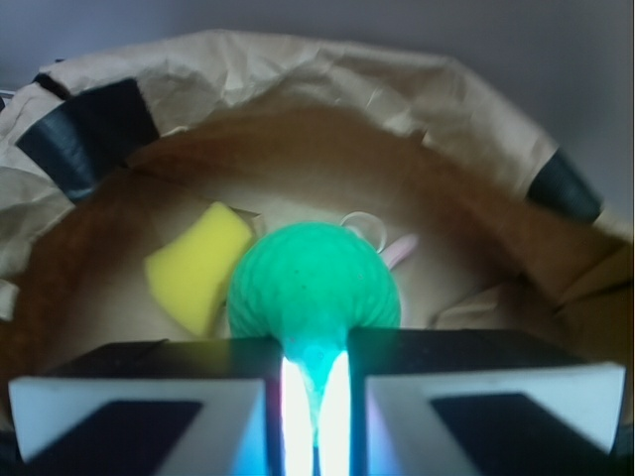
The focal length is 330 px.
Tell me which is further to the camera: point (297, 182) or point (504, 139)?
point (297, 182)

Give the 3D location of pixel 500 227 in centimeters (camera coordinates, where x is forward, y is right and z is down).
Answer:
(14.3, 8.9, -0.7)

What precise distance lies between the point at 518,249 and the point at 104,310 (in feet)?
0.701

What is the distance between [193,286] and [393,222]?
11.6 centimetres

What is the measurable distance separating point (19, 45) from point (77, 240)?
0.155 m

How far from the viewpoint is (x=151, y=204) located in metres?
0.192

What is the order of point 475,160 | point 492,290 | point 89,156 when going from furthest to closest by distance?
1. point 492,290
2. point 475,160
3. point 89,156

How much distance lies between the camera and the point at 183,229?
0.189 metres

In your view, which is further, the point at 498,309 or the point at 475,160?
the point at 498,309

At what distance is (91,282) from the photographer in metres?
0.182

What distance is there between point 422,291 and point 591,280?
88mm

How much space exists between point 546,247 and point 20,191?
179 millimetres

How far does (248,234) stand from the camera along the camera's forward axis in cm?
16.2

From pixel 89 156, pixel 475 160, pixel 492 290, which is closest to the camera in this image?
pixel 89 156

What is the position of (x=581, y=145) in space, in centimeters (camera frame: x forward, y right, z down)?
(20.6, 19.1, -6.6)

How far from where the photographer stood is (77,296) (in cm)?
18.0

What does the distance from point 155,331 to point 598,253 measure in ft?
0.653

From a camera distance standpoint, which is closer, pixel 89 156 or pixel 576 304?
pixel 89 156

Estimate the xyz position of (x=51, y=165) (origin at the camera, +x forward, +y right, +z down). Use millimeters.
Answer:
(86, -70, -22)

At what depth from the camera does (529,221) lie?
0.401ft

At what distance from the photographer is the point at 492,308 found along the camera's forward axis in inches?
7.26

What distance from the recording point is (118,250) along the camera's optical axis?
0.186 meters

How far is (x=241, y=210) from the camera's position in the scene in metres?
0.193
